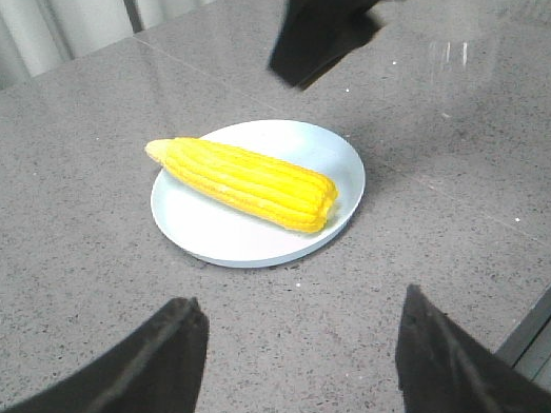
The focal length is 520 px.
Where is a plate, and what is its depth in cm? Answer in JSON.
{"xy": [222, 236], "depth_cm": 41.8}
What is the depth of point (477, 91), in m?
0.55
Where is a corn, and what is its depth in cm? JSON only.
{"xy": [288, 194], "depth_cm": 39.3}
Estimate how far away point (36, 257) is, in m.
0.43
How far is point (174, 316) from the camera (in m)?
0.10
